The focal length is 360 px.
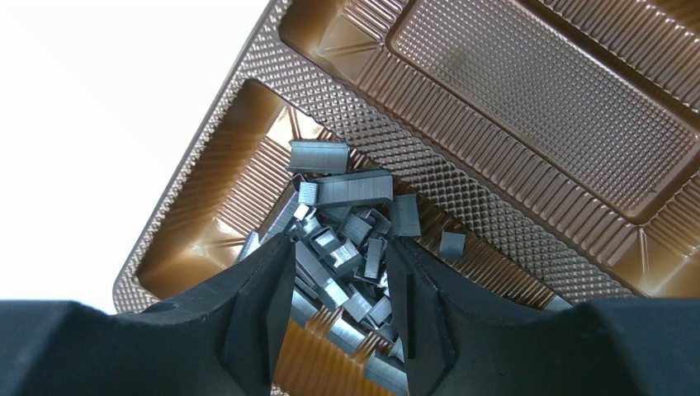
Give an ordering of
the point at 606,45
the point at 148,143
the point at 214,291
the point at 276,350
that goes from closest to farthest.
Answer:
the point at 214,291 < the point at 276,350 < the point at 606,45 < the point at 148,143

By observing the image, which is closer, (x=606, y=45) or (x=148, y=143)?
(x=606, y=45)

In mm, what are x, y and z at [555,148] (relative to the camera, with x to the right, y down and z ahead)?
(92, -22, 157)

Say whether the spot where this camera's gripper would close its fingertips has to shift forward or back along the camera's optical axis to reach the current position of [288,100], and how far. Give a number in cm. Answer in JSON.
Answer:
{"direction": "back", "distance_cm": 2.5}

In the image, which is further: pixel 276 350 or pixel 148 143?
pixel 148 143

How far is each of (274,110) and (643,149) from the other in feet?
0.535

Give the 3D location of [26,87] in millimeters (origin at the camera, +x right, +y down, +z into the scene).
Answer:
(-169, -58, 187)

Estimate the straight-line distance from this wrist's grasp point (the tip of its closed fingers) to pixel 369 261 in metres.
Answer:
0.025

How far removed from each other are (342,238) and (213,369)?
0.111 m

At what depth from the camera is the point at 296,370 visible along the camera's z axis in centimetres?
15.7

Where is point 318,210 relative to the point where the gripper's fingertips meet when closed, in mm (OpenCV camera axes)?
(-11, -12, 21)

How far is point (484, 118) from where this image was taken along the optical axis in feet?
0.511

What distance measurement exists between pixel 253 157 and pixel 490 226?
0.360ft

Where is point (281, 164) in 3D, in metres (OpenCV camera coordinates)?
(-0.031, -0.016, 0.171)

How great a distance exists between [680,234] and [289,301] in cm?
17.2

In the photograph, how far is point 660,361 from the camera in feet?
0.099

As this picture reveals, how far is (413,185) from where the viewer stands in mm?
124

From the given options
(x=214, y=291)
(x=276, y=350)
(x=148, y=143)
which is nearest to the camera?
(x=214, y=291)

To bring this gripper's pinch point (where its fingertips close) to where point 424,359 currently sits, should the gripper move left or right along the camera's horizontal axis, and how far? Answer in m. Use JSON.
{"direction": "right", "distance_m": 0.022}

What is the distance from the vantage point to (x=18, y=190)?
19.9 centimetres

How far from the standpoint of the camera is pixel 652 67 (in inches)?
5.70

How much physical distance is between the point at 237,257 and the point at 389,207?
0.258 feet

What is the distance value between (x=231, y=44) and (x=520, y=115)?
137 mm

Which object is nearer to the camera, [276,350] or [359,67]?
[276,350]

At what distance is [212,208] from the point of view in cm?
17.4

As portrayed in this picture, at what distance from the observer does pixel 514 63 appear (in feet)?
0.505

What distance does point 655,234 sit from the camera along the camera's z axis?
15.7 cm
